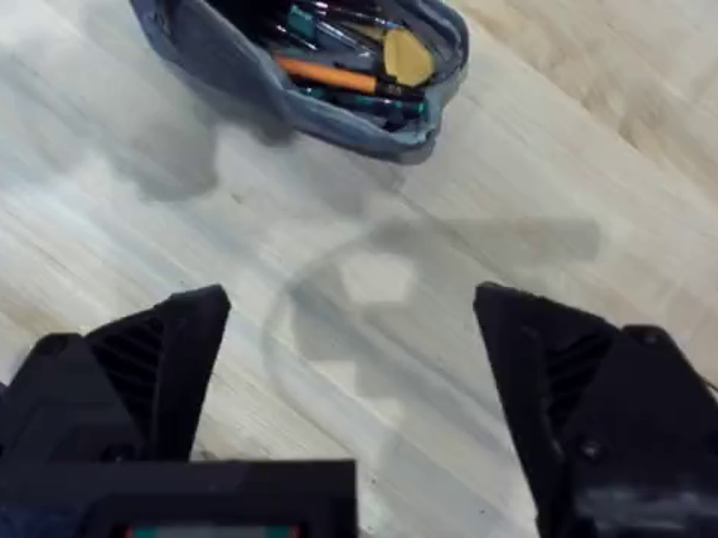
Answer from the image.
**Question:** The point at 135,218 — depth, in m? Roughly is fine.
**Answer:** 0.42

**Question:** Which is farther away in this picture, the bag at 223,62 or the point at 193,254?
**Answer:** point at 193,254

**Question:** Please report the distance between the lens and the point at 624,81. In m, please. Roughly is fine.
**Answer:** 0.40

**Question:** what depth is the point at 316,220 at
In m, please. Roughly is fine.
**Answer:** 0.42

